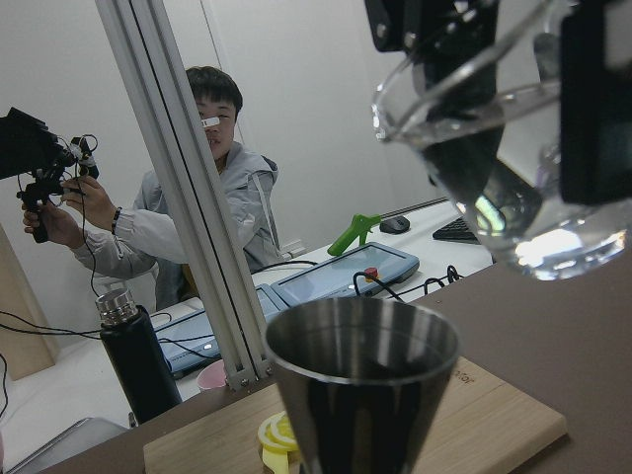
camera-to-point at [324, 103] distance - 2.61 metres
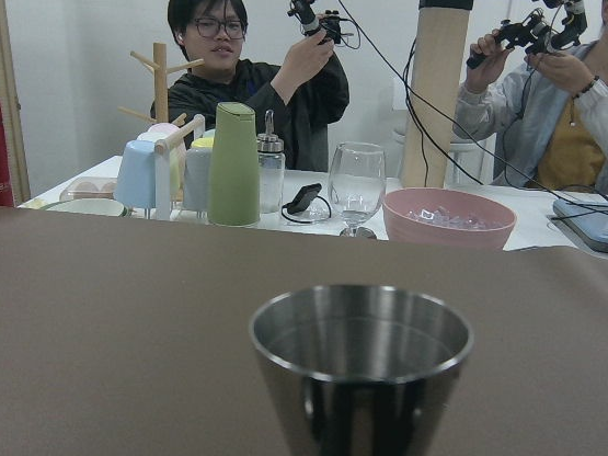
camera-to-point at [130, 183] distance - 0.72 metres
